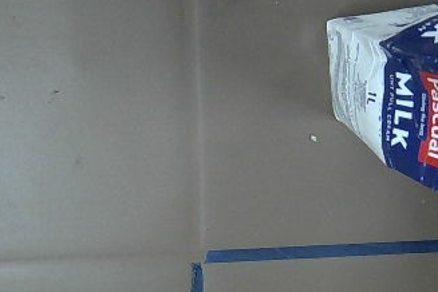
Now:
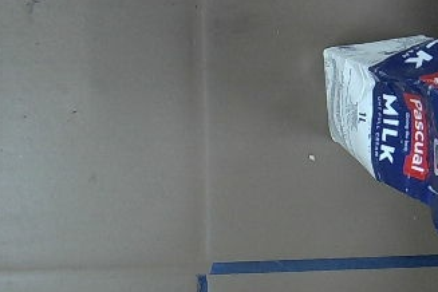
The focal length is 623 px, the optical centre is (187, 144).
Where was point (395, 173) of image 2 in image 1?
[409, 160]
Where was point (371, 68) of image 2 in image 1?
[383, 43]
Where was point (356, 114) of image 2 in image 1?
[365, 93]
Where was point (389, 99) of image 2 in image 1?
[402, 78]
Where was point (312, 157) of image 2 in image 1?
[314, 138]
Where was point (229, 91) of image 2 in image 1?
[224, 68]
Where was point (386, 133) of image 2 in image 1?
[399, 115]
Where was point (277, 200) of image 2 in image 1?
[277, 184]
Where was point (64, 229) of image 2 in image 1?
[49, 218]
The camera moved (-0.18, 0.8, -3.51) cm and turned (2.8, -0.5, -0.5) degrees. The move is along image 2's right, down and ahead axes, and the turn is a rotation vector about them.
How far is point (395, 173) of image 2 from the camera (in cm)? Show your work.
Same point in image 1: (409, 160)
Lens distortion: small
Corrected for the turn = (409, 160) rotated by (-2.8, 0.5, 0.5) degrees = (415, 193)
Disparity in x = 415 − 395 = 20 px
Pixels from centre = 415 − 187 = 228 px
Depth = (focal length × move right − pixels from centre × move ahead) ÷ disparity = (623 × (-0.18) − 228 × (-3.51)) ÷ 20 = (-112.14 − (-800.28)) ÷ 20 = 688.14 ÷ 20 = 34.4 cm
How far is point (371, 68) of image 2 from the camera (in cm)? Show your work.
Same point in image 1: (383, 43)
Lens distortion: small
Corrected for the turn = (383, 43) rotated by (-2.8, 0.5, 0.5) degrees = (388, 76)
Disparity in x = 388 − 371 = 17 px
Pixels from centre = 388 − 187 = 201 px
Depth = (focal length × move right − pixels from centre × move ahead) ÷ disparity = (623 × (-0.18) − 201 × (-3.51)) ÷ 17 = (-112.14 − (-705.51)) ÷ 17 = 593.37 ÷ 17 = 34.9 cm
